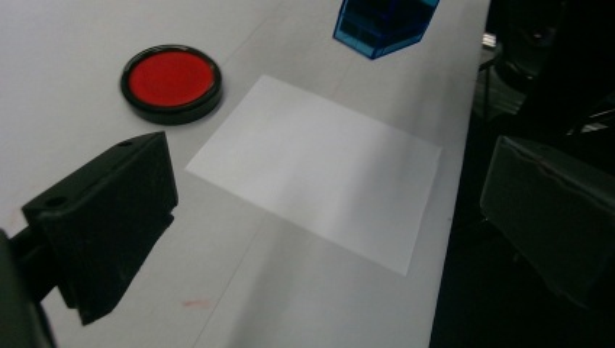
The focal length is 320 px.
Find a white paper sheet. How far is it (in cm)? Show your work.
Position in the image: (335, 170)
Edges: (227, 119), (422, 212)
Size in the image = sqrt((422 - 227)**2 + (212 - 119)**2) = 216 px
Physical size ~ 14.7 cm
Distance from the camera = focal length * physical size / size in the image = 320 * 14.7 / 216 = 21.8 cm
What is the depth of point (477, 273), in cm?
18.7
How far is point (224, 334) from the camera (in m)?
0.15
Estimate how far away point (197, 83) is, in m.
0.22
